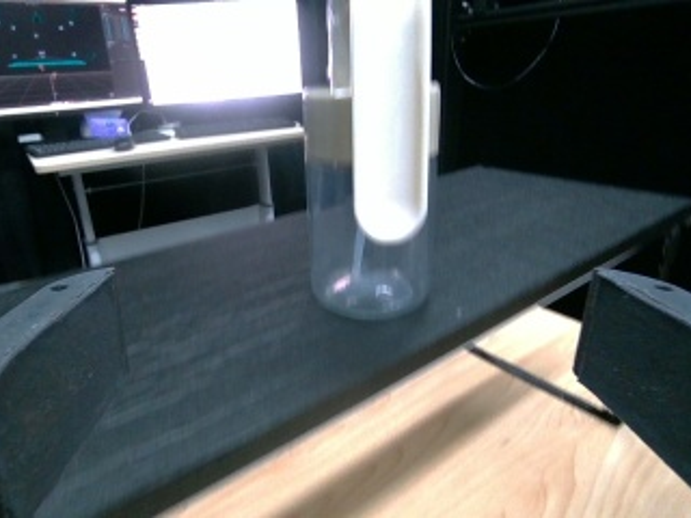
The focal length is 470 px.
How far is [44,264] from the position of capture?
179.1 centimetres

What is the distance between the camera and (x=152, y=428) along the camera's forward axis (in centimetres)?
15.8

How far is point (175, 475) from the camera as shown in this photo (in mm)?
140

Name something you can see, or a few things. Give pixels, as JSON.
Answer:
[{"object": "white handle", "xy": [391, 119]}]

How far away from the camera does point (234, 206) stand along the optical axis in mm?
2115

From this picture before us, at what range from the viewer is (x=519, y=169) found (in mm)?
1399

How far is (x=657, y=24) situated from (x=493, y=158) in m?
0.49

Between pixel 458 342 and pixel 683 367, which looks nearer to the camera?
pixel 683 367

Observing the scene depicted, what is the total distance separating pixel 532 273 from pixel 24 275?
2039 millimetres

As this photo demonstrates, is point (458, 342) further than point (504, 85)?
No

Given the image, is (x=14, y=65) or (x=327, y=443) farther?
(x=14, y=65)

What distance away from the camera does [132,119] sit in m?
1.68

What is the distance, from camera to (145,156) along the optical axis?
1375 mm

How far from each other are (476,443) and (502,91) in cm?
118.8

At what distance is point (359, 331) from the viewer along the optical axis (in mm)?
218

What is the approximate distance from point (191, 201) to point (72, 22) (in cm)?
79.1

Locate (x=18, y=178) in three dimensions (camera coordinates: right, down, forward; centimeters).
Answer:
(-123.8, -30.8, 164.9)

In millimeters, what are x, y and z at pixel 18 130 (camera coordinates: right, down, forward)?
(-1156, -456, 1539)
